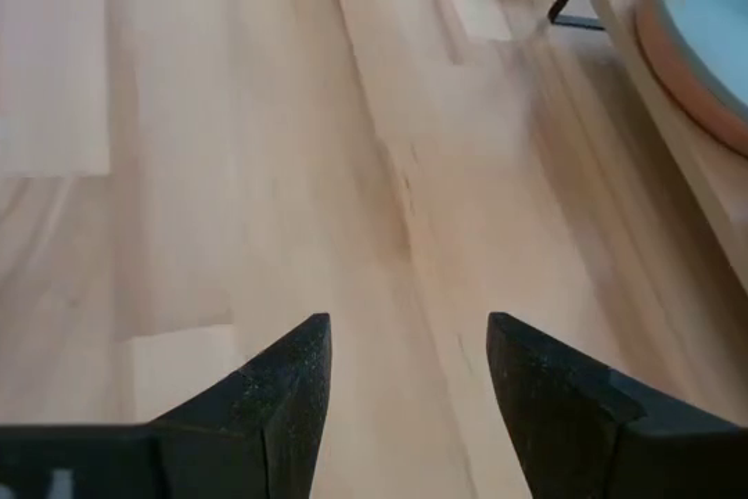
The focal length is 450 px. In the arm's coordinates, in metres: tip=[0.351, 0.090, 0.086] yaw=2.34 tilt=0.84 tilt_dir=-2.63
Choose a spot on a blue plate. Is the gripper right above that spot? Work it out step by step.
Blue plate: pixel (745, 40)
Where the gripper would land: (334, 389)
Offset right in the image ≈ 0.282 m
Offset up in the image ≈ 0.249 m
Image right, in the arm's axes = (cos(yaw), sin(yaw)) = (cos(2.34), sin(2.34)) = (-0.696, 0.718)
Image up, in the arm's axes = (-sin(yaw), cos(yaw)) = (-0.718, -0.696)
Move = offset right × image right + offset up × image up = 0.282 × (-0.696, 0.718) + 0.249 × (-0.718, -0.696) = (-0.375, 0.029) m
New position = tip + move = (0.351, 0.090) + (-0.375, 0.029) = (-0.024, 0.119) m
Length of the move = √((-0.375)² + 0.029²) = 0.376 m
Lined up (within 0.02 m)? 0.376 ≥ 0.02, so no
